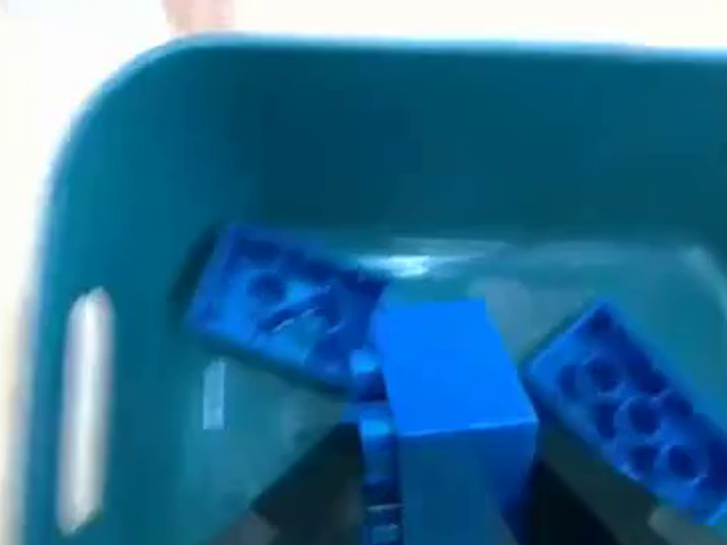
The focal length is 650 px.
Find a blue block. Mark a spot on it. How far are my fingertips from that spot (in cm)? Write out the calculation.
Where the fingertips would meet: pixel (429, 455), depth ≈ 10.9 cm
Blue block: pixel (600, 380), depth ≈ 17.8 cm
Forward = object depth - fingertip depth = 17.8 - 10.9 = 6.9 cm
Right of the fingertips ≈ 5.3 cm
Down from the fingertips ≈ -0.9 cm
Distance = √(forward² + right² + down²) = √(6.9² + 5.3² + (-0.9)²) = 8.7 cm
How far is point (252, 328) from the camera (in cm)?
17.1
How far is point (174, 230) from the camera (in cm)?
16.2
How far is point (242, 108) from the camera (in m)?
0.142
